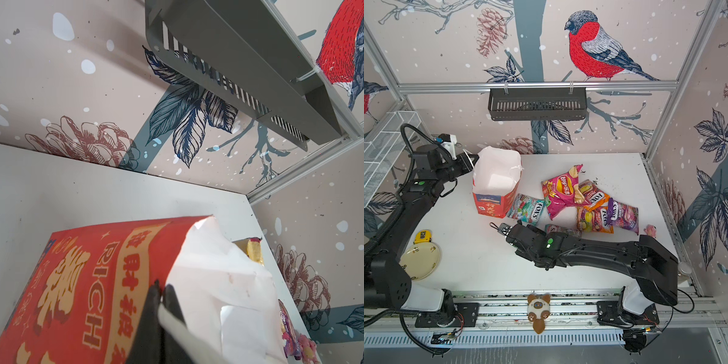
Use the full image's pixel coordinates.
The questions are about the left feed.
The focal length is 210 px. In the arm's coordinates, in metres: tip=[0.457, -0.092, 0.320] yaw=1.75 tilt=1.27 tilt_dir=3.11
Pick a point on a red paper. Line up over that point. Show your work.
Red paper: at (89, 283)
Spot straight below the gripper: (31, 353)
Offset right in the image ≈ -0.015 m (as if seen from straight overhead; perspective puts the point's pixel right of the landing spot)
Offset up in the image ≈ 0.017 m
Image right, in the arm's axes = (cos(yaw), sin(yaw)) = (cos(1.75), sin(1.75)) = (-0.178, 0.984)
Image up, in the arm's axes = (-sin(yaw), cos(yaw)) = (-0.984, -0.178)
Move = offset right * image right + offset up * image up = -0.015 * (-0.178, 0.984) + 0.017 * (-0.984, -0.178) = (-0.014, -0.018) m
New position = tip + move = (0.457, -0.092) + (-0.014, -0.018) = (0.443, -0.110) m
Length of the move = sqrt((-0.014)^2 + (-0.018)^2) = 0.023 m
Lined up before the move (within 0.02 m)? 0.023 >= 0.02, so no
